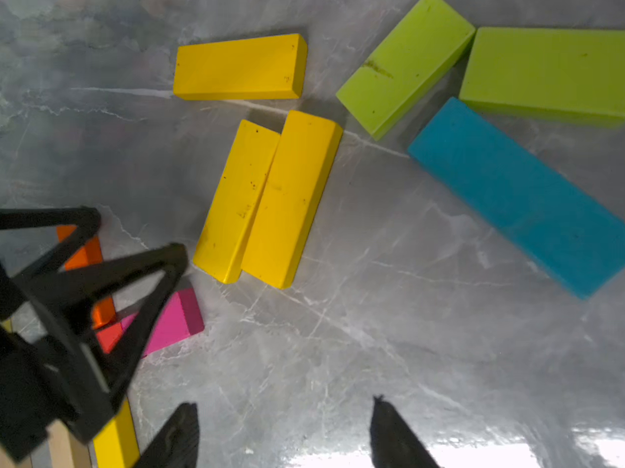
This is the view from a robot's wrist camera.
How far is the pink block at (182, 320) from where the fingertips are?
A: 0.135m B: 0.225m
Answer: A
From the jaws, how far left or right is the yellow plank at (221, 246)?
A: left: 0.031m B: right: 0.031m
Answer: A
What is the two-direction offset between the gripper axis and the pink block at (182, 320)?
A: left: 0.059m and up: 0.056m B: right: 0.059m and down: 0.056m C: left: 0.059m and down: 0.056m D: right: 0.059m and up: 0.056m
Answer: C
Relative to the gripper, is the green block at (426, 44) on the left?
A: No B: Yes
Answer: A
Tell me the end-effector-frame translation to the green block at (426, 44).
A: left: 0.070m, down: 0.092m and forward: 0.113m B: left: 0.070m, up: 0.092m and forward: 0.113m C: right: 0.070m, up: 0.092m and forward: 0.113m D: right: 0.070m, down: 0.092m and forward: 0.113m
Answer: C
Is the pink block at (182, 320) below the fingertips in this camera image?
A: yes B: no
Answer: B
